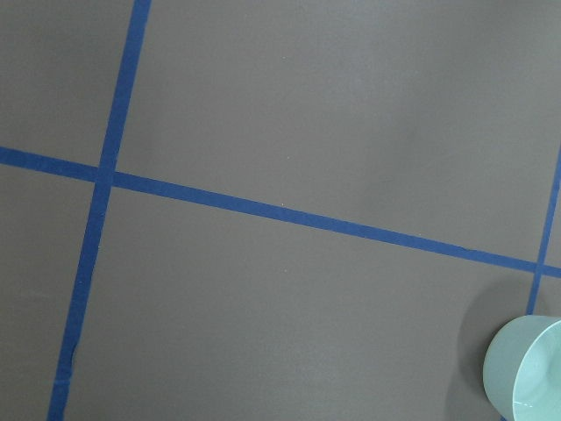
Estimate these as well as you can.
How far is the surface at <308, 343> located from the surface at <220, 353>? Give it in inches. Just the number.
2.8

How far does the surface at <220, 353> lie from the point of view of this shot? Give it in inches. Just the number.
11.7

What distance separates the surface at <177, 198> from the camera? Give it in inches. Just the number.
11.0

